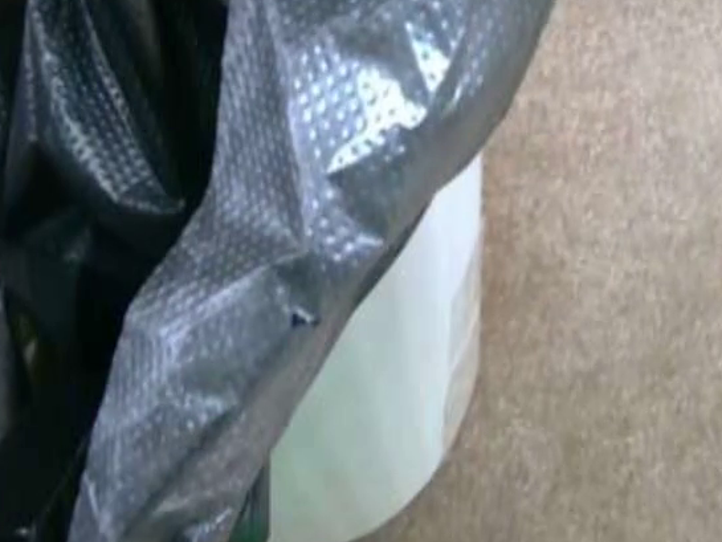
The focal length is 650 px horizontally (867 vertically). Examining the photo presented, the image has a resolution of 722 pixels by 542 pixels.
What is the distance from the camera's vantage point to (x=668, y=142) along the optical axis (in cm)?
49.2

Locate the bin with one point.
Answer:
[387,398]

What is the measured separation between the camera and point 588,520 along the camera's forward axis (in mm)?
389

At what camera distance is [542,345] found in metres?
0.444

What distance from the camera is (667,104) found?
506mm

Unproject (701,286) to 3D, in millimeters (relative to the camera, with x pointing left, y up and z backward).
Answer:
(-242, -9, -436)

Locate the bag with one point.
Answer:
(221, 146)

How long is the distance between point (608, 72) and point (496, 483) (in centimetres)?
28.9

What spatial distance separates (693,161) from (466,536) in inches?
11.10

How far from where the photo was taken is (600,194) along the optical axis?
485 mm

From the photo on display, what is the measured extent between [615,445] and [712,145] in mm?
211

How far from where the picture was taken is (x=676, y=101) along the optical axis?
0.506 m

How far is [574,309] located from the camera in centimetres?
45.0

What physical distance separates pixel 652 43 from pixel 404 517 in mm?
370

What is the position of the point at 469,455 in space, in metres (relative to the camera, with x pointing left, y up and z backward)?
(-0.072, -0.091, -0.423)

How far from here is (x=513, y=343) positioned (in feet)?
1.473
